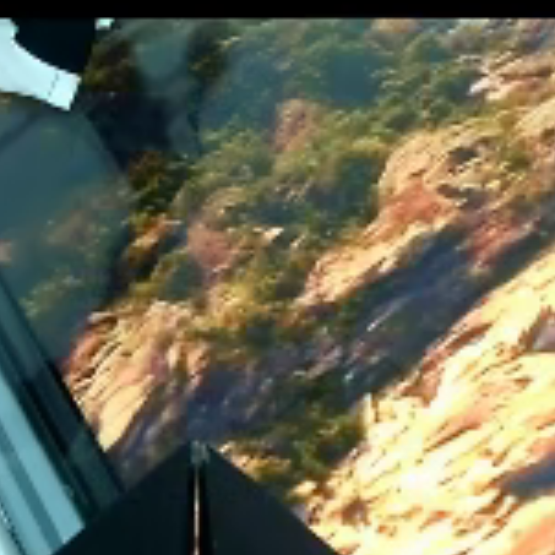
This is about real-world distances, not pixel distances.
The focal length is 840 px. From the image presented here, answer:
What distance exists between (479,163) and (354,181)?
6.5 centimetres

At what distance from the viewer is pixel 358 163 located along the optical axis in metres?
0.486

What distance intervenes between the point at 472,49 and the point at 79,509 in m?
0.334

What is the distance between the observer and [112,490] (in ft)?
1.454

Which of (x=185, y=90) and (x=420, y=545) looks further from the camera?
(x=185, y=90)

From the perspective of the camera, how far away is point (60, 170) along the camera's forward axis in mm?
546

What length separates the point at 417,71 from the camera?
19.72 inches

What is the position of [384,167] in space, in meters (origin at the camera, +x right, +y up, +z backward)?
(0.058, 0.060, -0.480)

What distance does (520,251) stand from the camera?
0.438 meters

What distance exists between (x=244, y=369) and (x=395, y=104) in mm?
173

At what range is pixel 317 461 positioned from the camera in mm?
419

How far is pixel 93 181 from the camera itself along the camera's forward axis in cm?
53.4

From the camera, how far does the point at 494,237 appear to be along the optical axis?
445mm

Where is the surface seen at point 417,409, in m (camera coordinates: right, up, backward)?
(0.068, -0.065, -0.416)

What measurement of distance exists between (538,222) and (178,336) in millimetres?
196

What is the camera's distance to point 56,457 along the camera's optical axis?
461mm

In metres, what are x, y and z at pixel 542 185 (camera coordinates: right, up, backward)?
(0.133, 0.045, -0.450)

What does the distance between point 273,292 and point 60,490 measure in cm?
16.2

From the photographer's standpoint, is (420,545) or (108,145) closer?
(420,545)

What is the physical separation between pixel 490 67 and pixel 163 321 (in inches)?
8.89
